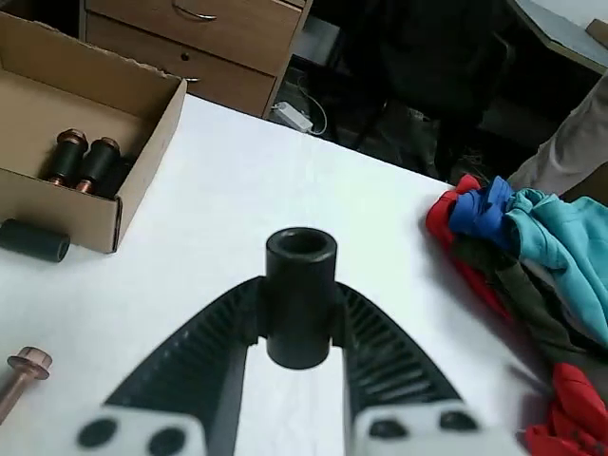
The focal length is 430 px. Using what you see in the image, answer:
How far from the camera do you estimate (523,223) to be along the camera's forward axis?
0.346m

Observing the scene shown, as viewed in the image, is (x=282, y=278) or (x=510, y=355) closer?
(x=282, y=278)

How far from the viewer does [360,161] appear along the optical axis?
18.45 inches

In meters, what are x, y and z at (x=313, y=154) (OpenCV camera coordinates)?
(0.002, -0.077, 0.443)

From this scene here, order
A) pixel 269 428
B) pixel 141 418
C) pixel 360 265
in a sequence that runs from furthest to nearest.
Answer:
pixel 360 265, pixel 269 428, pixel 141 418

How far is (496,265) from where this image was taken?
1.179ft

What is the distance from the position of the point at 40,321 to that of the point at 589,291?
1.268 ft

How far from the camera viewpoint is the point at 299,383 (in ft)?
0.880

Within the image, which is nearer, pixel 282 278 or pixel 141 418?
pixel 141 418

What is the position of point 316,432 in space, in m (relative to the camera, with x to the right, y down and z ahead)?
(0.003, 0.120, 0.253)

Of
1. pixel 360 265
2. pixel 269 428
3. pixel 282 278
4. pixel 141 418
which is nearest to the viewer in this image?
pixel 141 418

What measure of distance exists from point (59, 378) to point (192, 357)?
0.547 ft

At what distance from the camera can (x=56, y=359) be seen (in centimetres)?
22.4

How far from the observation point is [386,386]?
0.289ft

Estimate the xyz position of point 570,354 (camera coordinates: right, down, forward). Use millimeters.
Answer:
(206, 101, 343)

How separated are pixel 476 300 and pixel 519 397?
0.283ft

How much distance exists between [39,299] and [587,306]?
386mm

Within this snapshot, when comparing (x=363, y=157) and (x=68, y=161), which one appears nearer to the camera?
(x=68, y=161)

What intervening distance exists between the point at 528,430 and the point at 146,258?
0.911 feet

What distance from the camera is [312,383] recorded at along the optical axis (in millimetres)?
271

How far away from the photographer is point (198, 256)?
30.1cm

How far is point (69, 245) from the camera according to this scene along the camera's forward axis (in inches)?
10.93
